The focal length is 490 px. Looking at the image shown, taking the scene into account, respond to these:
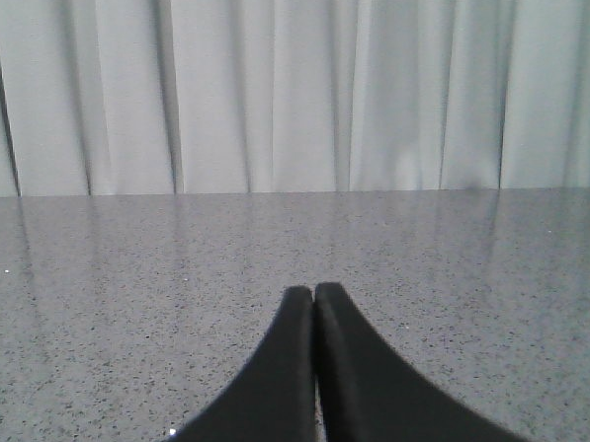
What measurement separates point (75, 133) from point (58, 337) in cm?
45.4

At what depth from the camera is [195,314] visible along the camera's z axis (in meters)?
0.408

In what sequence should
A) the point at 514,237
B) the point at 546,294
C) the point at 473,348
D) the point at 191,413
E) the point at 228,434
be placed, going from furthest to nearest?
1. the point at 514,237
2. the point at 546,294
3. the point at 473,348
4. the point at 191,413
5. the point at 228,434

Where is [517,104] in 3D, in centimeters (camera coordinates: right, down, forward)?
(33.5, -17.7, 74.4)

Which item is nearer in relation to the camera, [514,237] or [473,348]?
[473,348]

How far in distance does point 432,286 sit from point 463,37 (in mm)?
431

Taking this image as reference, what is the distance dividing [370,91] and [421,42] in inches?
4.25

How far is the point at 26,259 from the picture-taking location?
522 millimetres

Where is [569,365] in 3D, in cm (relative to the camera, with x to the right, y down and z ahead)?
(18.4, 9.7, 34.2)

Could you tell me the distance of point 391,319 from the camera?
0.400 m

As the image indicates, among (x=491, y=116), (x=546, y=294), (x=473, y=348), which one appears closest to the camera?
(x=473, y=348)

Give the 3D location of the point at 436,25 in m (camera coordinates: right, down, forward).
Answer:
(0.209, -0.291, 0.719)

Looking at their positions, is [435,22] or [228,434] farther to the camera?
[435,22]

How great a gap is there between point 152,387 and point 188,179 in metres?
0.476

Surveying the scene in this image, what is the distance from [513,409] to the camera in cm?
30.1

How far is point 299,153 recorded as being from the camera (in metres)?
0.752

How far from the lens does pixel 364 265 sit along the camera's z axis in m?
0.498

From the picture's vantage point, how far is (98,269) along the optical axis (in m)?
0.494

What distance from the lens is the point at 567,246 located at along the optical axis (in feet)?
1.802

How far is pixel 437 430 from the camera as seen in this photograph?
6.3 cm

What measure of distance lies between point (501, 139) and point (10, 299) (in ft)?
2.271

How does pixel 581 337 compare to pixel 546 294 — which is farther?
pixel 546 294

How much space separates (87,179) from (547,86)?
0.714m
